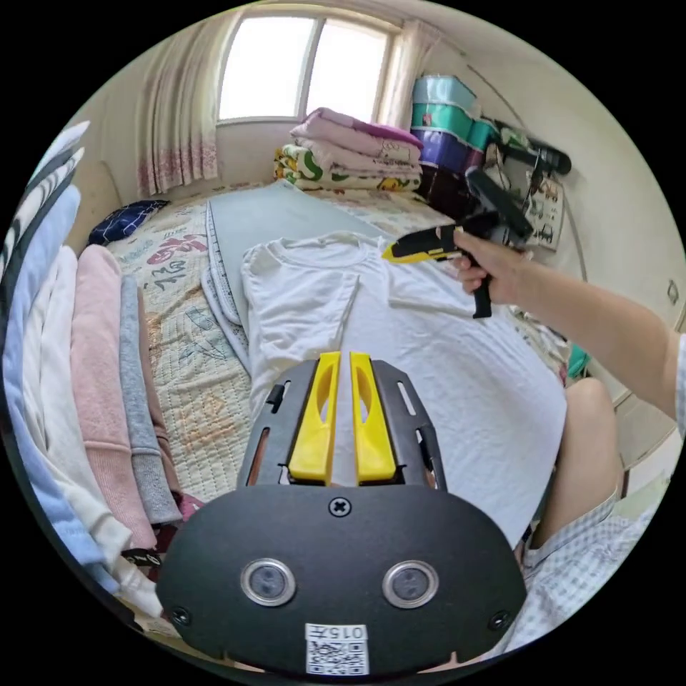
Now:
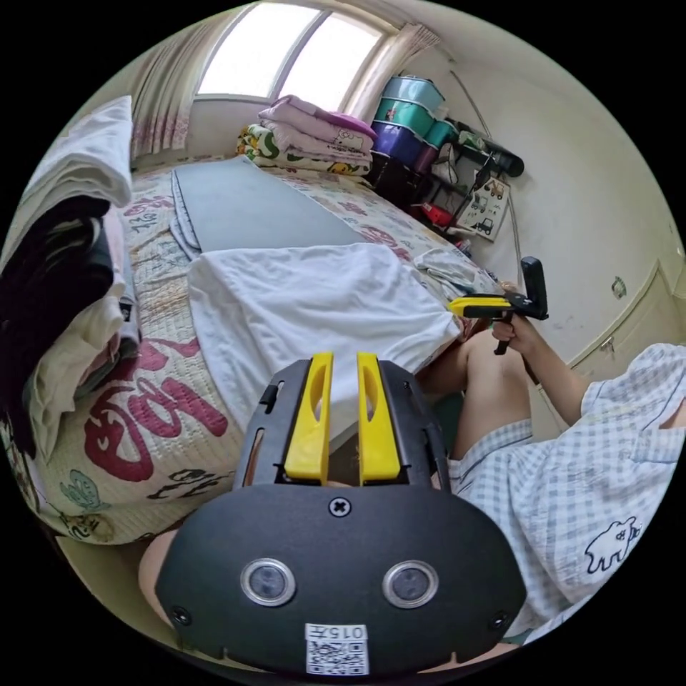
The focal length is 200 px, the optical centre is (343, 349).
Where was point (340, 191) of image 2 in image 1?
[399, 211]
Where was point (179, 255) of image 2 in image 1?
[215, 336]
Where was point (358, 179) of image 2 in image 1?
[410, 194]
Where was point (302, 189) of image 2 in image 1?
[357, 213]
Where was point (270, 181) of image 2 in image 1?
[320, 206]
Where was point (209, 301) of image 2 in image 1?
hidden
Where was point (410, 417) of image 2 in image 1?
on the gripper
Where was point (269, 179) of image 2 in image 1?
[319, 205]
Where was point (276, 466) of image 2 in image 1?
on the gripper
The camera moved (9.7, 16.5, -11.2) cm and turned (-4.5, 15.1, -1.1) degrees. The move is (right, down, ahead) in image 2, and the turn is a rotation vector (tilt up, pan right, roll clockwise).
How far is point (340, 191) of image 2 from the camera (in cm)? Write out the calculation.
Same point in image 1: (399, 211)
Lens distortion: too large to triangulate
Estimated depth ≈ 103.0 cm
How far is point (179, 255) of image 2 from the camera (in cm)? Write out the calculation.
Same point in image 1: (215, 336)
Lens distortion: too large to triangulate
Estimated depth ≈ 32.8 cm
